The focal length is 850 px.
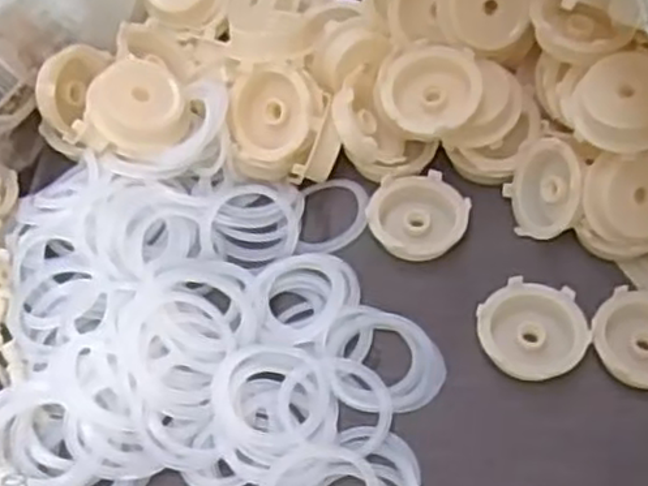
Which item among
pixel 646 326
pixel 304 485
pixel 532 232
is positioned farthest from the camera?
pixel 532 232

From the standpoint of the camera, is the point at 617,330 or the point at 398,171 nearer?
the point at 617,330

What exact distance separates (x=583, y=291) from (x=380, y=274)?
110 millimetres

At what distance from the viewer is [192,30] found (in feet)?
1.843

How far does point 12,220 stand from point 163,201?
8.4 cm

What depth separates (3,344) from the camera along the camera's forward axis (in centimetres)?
43.8

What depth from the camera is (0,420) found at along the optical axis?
1.314ft

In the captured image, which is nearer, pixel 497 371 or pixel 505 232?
pixel 497 371

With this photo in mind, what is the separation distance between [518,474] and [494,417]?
1.20 inches

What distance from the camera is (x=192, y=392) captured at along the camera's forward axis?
1.335 feet

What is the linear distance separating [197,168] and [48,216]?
3.29 inches

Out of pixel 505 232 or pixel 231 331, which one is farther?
pixel 505 232

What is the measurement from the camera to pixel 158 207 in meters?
0.473

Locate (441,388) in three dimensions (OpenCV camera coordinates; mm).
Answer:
(58, 72, 415)

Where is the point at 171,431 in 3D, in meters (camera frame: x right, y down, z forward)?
(-0.071, 0.088, 0.401)

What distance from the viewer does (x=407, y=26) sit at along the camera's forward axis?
0.486 m

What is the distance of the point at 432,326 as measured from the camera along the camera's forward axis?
1.421 ft

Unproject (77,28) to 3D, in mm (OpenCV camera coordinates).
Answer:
(-146, -128, 532)

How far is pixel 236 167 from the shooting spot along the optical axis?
0.493 metres

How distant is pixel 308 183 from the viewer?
500mm

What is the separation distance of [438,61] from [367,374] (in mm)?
177

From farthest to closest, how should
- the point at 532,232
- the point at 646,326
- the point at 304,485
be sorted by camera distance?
the point at 532,232, the point at 646,326, the point at 304,485

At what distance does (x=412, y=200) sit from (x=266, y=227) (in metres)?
0.084
